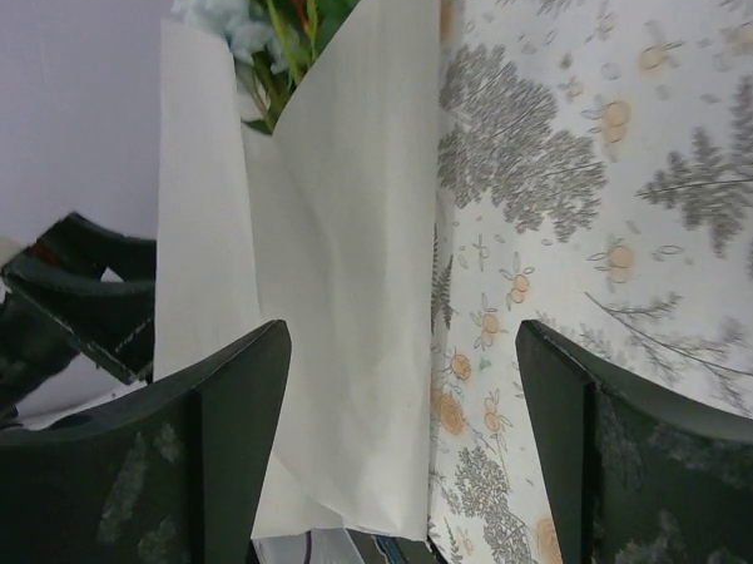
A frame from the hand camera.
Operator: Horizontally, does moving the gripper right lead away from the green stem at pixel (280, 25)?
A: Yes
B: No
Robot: A
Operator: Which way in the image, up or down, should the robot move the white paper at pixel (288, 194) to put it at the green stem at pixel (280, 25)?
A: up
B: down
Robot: A
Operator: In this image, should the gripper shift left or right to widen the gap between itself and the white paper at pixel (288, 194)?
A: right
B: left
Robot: A
